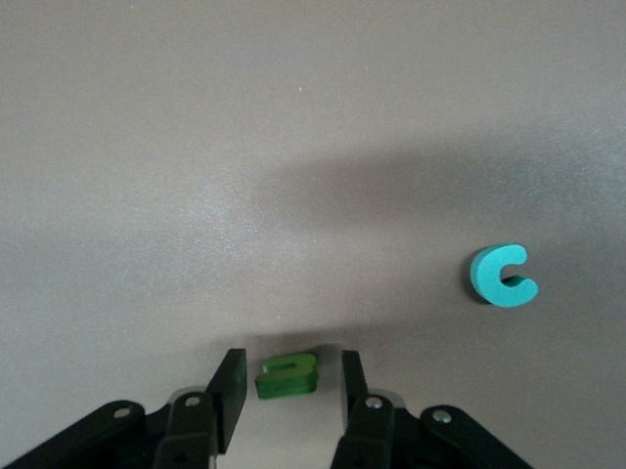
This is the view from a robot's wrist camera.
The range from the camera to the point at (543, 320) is 0.156m.
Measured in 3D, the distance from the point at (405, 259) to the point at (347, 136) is 0.057m.
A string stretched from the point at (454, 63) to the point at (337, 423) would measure 0.160m.
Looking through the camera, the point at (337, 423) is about 0.167m away.
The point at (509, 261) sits 0.148m from the camera.
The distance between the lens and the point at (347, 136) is 0.157m.
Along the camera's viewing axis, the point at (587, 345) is 0.155m out.
